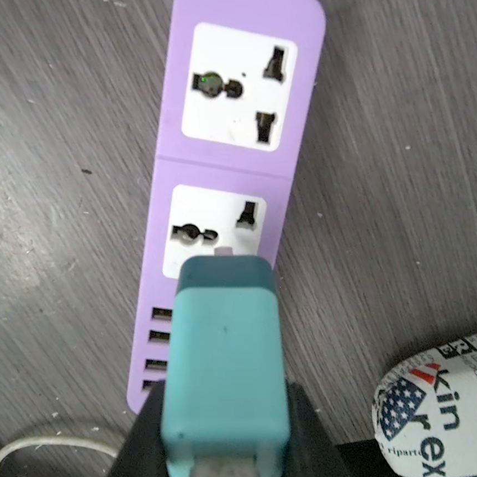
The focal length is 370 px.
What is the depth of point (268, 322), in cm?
9.6
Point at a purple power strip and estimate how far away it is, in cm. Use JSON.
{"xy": [221, 0], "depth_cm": 11.2}
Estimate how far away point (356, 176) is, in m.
0.163
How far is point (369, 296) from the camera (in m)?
0.179
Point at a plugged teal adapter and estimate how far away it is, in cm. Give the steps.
Location: (225, 417)
Endpoints: (166, 381), (285, 381)
Size in the image = 285 - 166 = 119 px
Real size ~ 2.7 cm
Distance = focal length * real size / size in the image = 370 * 2.7 / 119 = 8.4 cm
